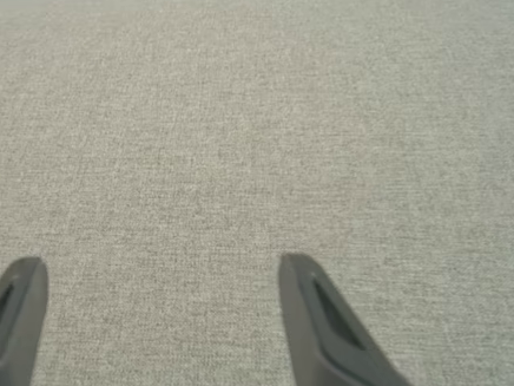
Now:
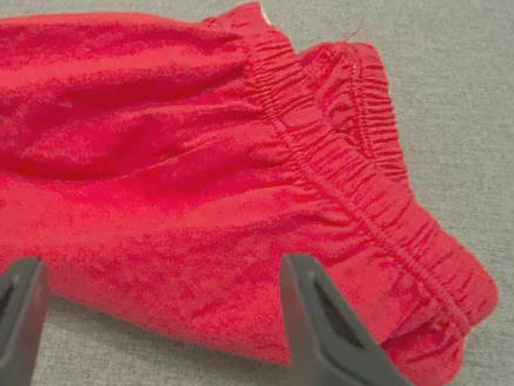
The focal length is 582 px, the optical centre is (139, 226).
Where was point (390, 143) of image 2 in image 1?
moved
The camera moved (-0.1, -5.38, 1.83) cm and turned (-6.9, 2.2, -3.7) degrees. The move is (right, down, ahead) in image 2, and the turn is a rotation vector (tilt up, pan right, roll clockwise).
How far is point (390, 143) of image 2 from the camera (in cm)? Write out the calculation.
Match in image 1: it moved, so can't triangulate
Depth ≈ 21.0 cm
